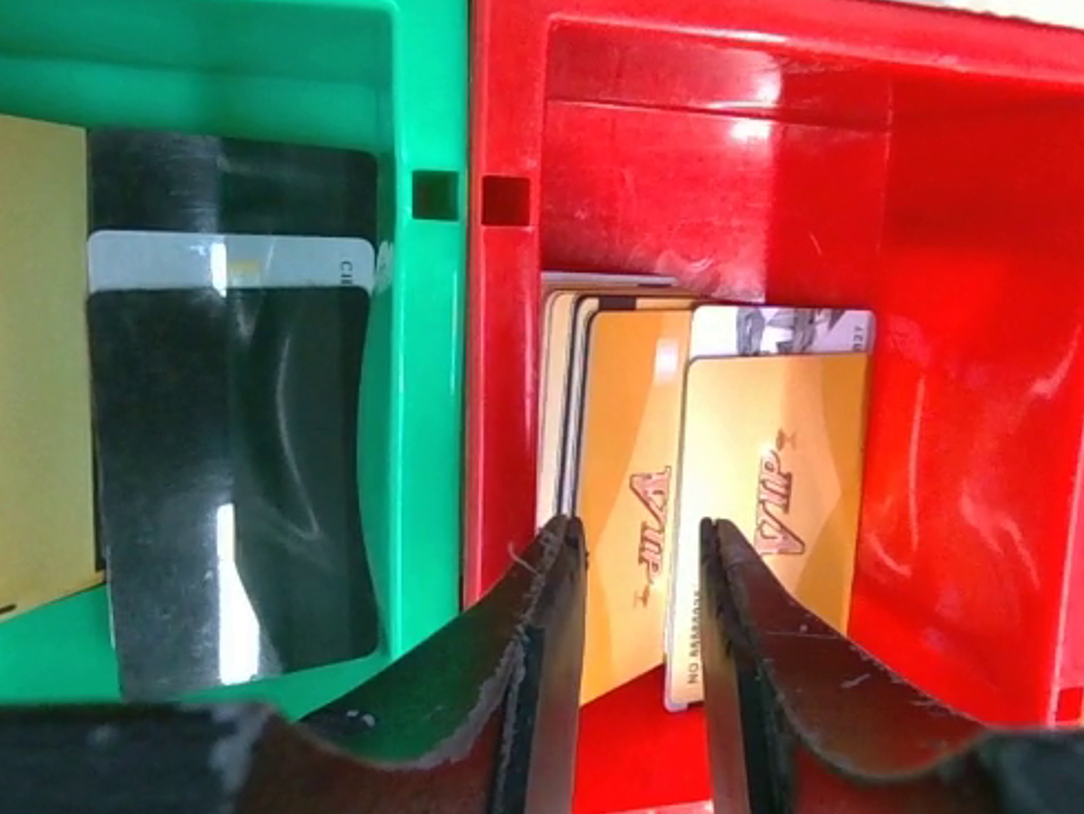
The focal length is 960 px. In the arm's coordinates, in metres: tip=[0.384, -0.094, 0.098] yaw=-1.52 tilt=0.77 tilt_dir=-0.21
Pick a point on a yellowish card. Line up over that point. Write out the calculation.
Yellowish card: at (635, 353)
Going straight down, the gripper lands at: (588, 488)
Gap right in the image ≈ 0.010 m
Gap up in the image ≈ 0.027 m
Image right, in the arm's axes = (cos(yaw), sin(yaw)) = (cos(-1.52), sin(-1.52)) = (0.051, -0.999)
Image up, in the arm's axes = (-sin(yaw), cos(yaw)) = (0.999, 0.051)
Move = gap right × image right + gap up × image up = 0.010 × (0.051, -0.999) + 0.027 × (0.999, 0.051) = (0.027, -0.009) m
Target = tip + move = (0.384, -0.094) + (0.027, -0.009) = (0.411, -0.103) m
Length of the move = √(0.027² + (-0.009)²) = 0.028 m
Lined up before the move (within 0.02 m)? 0.028 ≥ 0.02, so no
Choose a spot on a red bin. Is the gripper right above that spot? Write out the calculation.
Red bin: at (785, 143)
Going straight down, the gripper lands at: (588, 488)
Gap right in the image ≈ 0.052 m
Gap up in the image ≈ 0.072 m
Image right, in the arm's axes = (cos(yaw), sin(yaw)) = (cos(-1.52), sin(-1.52)) = (0.051, -0.999)
Image up, in the arm's axes = (-sin(yaw), cos(yaw)) = (0.999, 0.051)
Move = gap right × image right + gap up × image up = 0.052 × (0.051, -0.999) + 0.072 × (0.999, 0.051) = (0.075, -0.048) m
Target = tip + move = (0.384, -0.094) + (0.075, -0.048) = (0.459, -0.142) m
Length of the move = √(0.075² + (-0.048)²) = 0.089 m
Lined up (within 0.02 m)? 0.089 ≥ 0.02, so no
